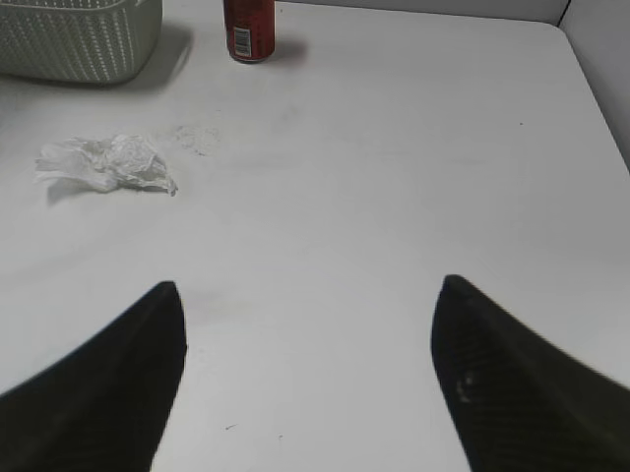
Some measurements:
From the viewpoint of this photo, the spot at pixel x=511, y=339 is 4 inches away.
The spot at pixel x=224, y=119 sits 19 inches from the camera.
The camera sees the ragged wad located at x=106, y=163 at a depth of 17 inches.
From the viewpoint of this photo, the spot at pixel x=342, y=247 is 15 inches away.
